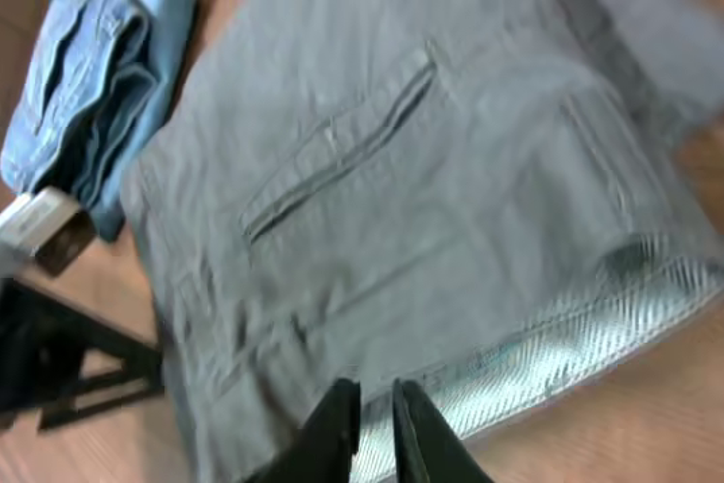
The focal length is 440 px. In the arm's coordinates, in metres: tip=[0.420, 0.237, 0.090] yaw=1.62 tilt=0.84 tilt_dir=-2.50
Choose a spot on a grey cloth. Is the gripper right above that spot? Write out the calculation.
Grey cloth: pixel (414, 212)
Going straight down, the gripper lands at: (496, 375)
Error right in the picture ~ -0.037 m
Error up in the picture ~ 0.072 m
Picture right, in the arm's axes = (cos(yaw), sin(yaw)) = (cos(1.62), sin(1.62)) = (-0.049, 0.999)
Picture up, in the arm's axes = (-sin(yaw), cos(yaw)) = (-0.999, -0.049)
Move = error right * picture right + error up * picture up = -0.037 * (-0.049, 0.999) + 0.072 * (-0.999, -0.049) = (-0.070, -0.040) m
New position = tip + move = (0.420, 0.237) + (-0.070, -0.040) = (0.350, 0.197) m
Length of the move = sqrt((-0.070)**2 + (-0.040)**2) = 0.081 m
Lined up (within 0.02 m)? 0.081 >= 0.02, so no
